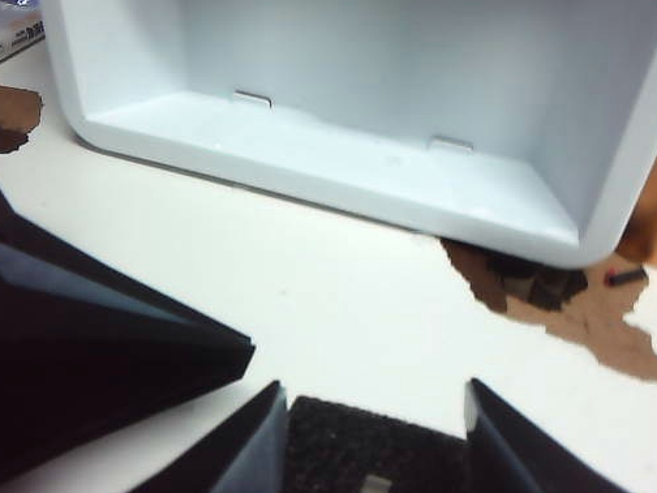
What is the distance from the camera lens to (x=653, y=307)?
22.8 centimetres

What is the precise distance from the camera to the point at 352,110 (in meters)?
0.286

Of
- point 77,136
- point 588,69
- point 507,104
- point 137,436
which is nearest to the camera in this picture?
point 137,436

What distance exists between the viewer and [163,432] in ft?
0.561

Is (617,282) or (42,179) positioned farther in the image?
(42,179)

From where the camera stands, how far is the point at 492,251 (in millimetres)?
250

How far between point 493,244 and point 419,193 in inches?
1.47

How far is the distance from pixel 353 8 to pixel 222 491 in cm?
22.4

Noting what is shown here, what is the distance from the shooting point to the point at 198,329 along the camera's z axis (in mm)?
127

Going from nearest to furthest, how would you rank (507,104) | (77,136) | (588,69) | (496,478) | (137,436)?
(496,478) < (137,436) < (588,69) < (507,104) < (77,136)

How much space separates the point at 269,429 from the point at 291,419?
0.045m

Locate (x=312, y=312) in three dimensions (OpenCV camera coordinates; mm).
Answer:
(-6, 23, 212)

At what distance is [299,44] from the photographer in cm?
27.6

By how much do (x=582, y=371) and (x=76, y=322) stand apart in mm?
161

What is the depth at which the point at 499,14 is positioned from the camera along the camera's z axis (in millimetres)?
237

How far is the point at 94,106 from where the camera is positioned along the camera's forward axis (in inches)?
11.19

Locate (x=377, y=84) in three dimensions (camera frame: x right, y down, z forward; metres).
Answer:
(0.023, -0.075, 0.274)

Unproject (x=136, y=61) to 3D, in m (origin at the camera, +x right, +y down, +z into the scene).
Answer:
(-0.091, -0.087, 0.287)

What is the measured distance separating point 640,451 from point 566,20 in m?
0.161

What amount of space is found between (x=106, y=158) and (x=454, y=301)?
178mm

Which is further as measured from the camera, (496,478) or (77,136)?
(77,136)

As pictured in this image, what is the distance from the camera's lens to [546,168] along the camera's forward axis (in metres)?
0.255

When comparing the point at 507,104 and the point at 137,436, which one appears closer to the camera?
the point at 137,436
